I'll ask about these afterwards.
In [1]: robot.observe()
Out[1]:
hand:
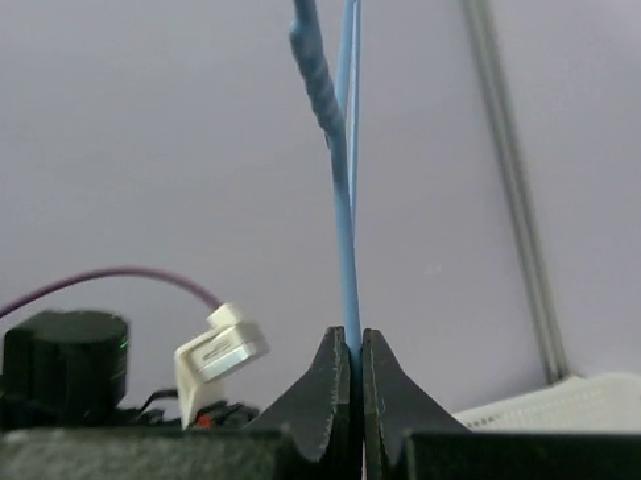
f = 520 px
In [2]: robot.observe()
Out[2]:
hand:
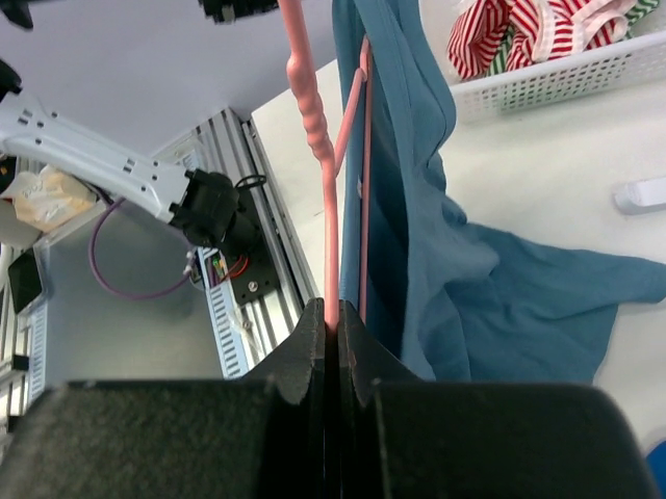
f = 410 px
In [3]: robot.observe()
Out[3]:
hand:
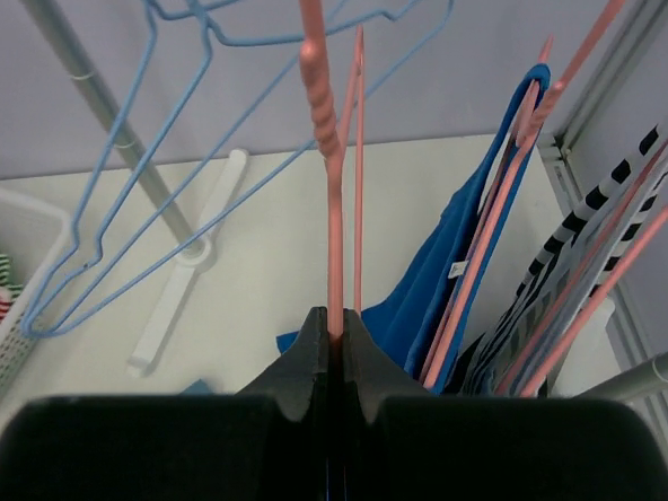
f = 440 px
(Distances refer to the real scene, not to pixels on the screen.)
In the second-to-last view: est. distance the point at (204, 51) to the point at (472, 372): 0.645 meters
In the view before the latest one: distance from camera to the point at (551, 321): 0.419 meters
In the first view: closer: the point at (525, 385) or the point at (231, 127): the point at (231, 127)
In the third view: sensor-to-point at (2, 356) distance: 0.529 meters
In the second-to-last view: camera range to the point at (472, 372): 0.419 meters
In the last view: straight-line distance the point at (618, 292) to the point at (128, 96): 0.739 meters
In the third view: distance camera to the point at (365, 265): 0.639 meters
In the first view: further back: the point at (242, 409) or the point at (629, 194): the point at (629, 194)
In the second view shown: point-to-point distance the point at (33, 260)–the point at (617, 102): 1.025 meters
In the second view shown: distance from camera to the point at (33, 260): 0.811 meters
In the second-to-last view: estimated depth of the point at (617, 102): 0.492 meters
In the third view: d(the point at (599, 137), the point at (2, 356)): 0.891 meters
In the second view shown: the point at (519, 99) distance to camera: 0.502 meters
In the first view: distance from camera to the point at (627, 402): 0.656 meters
